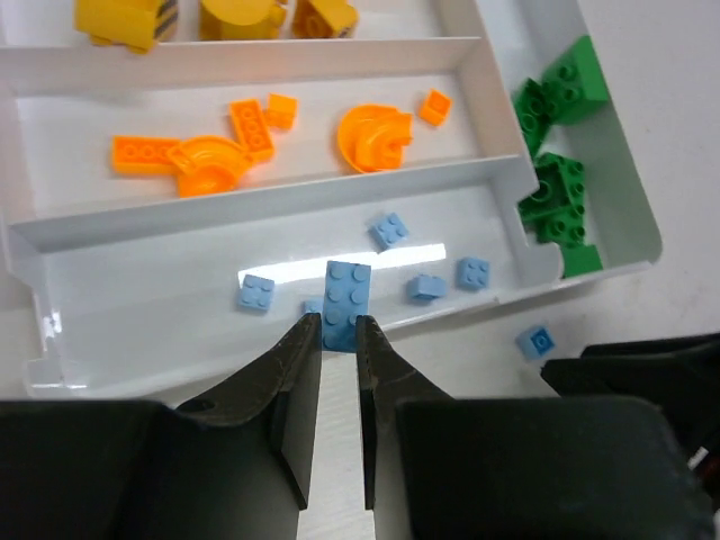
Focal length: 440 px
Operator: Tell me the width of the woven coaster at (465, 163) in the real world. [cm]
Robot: Woven coaster not visible
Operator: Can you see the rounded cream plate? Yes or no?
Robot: No
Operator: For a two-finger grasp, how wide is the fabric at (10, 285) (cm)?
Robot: Not in view
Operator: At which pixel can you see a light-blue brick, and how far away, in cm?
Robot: (344, 293), 15.4 cm
